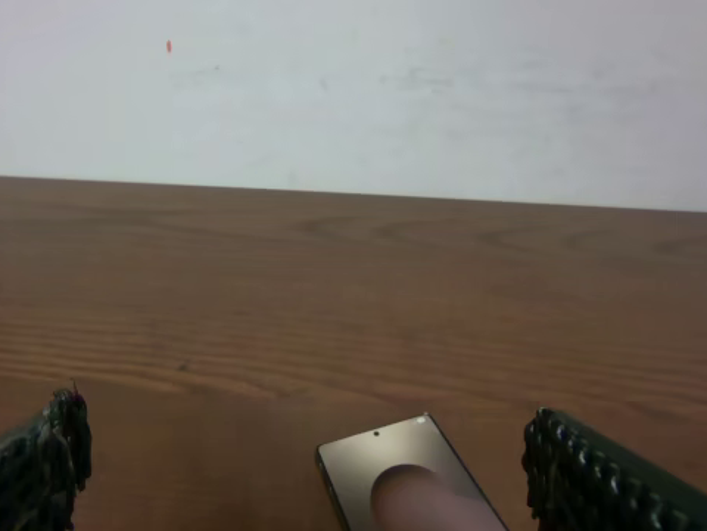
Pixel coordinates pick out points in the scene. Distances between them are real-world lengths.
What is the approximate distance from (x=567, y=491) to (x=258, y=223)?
47.1 cm

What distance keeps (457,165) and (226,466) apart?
0.463 metres

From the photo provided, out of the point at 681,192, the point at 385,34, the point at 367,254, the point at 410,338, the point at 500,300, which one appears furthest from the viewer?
the point at 681,192

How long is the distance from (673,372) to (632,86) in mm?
354

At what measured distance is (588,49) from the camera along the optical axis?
0.546 metres

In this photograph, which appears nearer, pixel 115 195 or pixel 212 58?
pixel 212 58

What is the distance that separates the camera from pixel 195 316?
38.2cm

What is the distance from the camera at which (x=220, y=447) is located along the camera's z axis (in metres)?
0.279

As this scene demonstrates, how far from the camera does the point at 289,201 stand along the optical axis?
58.6 cm

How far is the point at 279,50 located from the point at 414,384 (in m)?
0.396

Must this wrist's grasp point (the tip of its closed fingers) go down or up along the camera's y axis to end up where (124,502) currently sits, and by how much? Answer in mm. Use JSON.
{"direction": "down", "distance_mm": 92}

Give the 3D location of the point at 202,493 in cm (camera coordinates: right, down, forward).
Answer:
(-8.2, 12.4, 25.3)

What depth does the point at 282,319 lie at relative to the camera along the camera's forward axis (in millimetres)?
388

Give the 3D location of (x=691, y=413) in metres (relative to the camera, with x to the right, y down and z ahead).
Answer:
(0.227, 0.100, 0.337)

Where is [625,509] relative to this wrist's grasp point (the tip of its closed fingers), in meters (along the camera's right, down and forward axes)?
(0.049, 0.003, -0.020)

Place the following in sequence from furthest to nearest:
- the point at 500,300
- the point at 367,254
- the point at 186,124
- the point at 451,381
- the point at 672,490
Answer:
the point at 186,124 > the point at 367,254 > the point at 500,300 > the point at 451,381 > the point at 672,490

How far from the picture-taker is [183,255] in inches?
18.08

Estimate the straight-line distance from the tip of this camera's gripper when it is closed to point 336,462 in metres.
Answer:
0.188

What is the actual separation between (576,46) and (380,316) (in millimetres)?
387

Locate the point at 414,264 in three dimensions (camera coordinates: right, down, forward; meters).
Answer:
(0.059, -0.001, 0.478)

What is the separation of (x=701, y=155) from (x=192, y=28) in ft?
2.052

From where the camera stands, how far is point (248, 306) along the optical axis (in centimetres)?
39.9

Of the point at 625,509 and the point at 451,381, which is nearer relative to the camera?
the point at 625,509

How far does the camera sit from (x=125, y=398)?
0.303 metres

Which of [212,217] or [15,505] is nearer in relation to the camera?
[15,505]

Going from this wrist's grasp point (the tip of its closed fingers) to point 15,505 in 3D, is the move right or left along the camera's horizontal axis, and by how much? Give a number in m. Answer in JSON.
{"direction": "left", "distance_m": 0.048}

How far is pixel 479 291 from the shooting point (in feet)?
1.468
